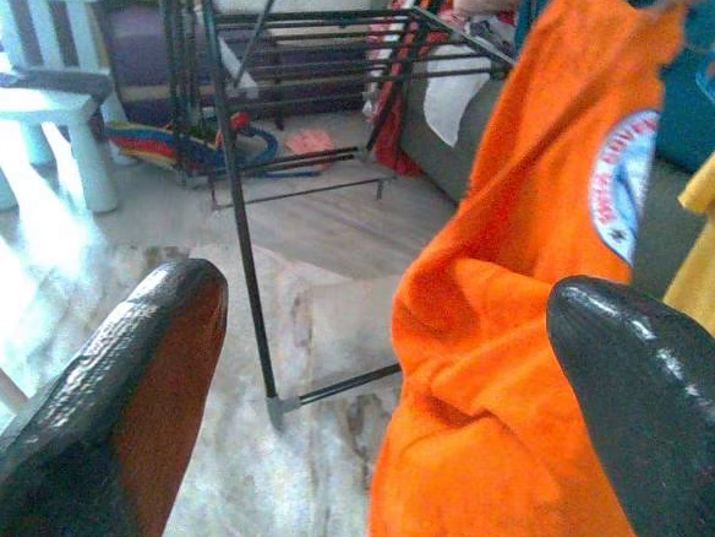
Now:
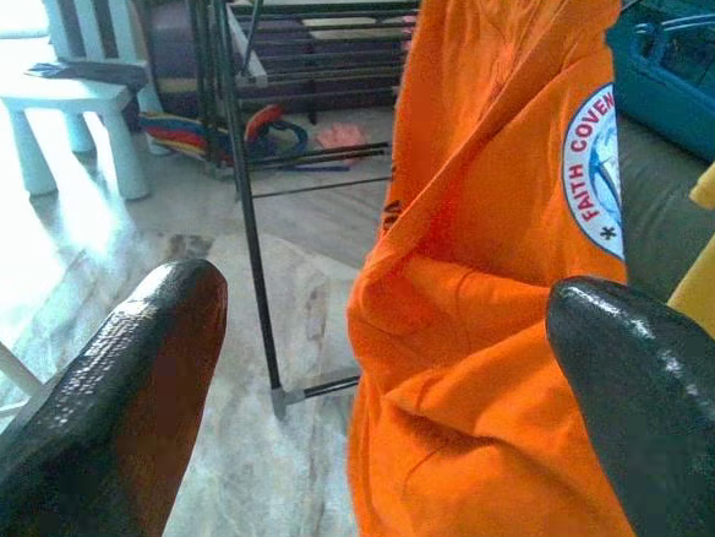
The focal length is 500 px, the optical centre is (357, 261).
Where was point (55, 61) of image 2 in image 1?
[11, 70]
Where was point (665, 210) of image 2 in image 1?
hidden
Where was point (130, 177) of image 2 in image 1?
[98, 189]
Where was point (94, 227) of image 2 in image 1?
[63, 242]
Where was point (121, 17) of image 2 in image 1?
[81, 25]
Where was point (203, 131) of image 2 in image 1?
[174, 140]
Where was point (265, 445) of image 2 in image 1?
[263, 455]
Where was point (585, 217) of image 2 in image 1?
moved
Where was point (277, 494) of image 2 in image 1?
[281, 503]
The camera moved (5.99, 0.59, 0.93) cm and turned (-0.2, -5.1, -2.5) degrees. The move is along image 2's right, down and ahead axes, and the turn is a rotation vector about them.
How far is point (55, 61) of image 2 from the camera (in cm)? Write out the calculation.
Same point in image 1: (11, 70)
Lens distortion: small
Without the rotation = (11, 70) rotated by (0.2, 5.1, 2.5) degrees = (81, 65)
Parallax in x = 81 − 55 = 26 px
Pixels from centre = 81 − 357 = -276 px
Depth = (focal length × move right − pixels from centre × move ahead) ÷ parallax = (500 × 5.99 − (-276) × 0.93) ÷ 26 = (2995 − (-256.68)) ÷ 26 = 3251.68 ÷ 26 = 125.1 cm
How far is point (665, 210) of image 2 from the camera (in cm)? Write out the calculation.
Same point in image 1: hidden, so can't triangulate
Depth ≈ 81.1 cm
